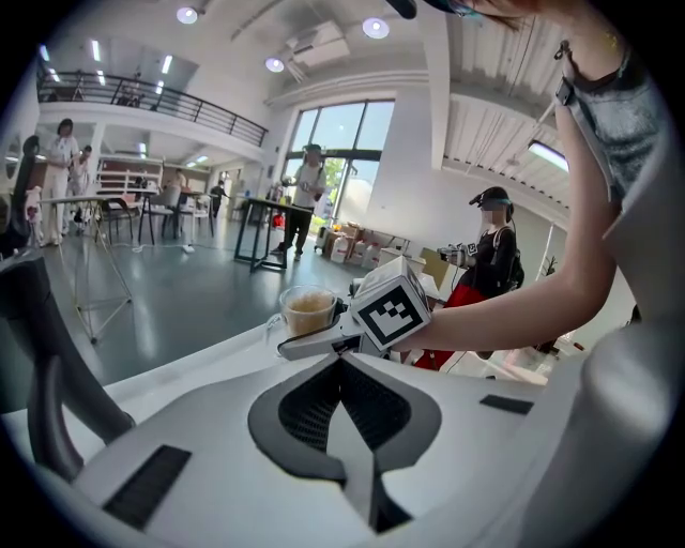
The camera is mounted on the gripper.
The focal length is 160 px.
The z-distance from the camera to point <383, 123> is 3198 mm.
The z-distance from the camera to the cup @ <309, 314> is 206 mm.
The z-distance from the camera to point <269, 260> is 2043 mm.
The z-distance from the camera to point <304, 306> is 238 mm.
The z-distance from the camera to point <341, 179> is 4000 mm.
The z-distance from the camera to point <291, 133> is 4425 mm.
